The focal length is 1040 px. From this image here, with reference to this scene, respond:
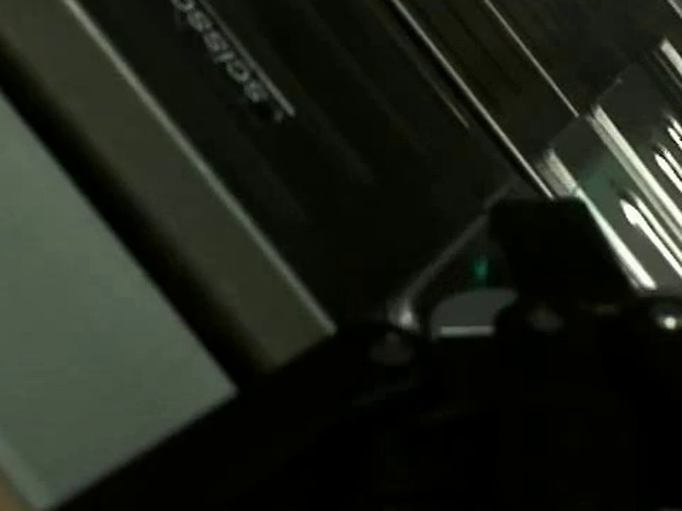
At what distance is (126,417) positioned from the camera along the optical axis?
0.401ft

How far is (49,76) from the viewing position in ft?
0.512

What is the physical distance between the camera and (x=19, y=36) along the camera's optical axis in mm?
155

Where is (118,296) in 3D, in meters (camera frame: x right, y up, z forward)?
(-0.028, -0.005, 0.133)

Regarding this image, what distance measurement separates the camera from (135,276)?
5.43 inches

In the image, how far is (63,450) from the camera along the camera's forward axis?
0.373 feet

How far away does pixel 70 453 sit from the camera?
0.375 feet

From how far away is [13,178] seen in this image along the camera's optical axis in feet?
0.427

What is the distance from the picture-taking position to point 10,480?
4.26 inches

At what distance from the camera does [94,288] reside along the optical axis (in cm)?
13.0
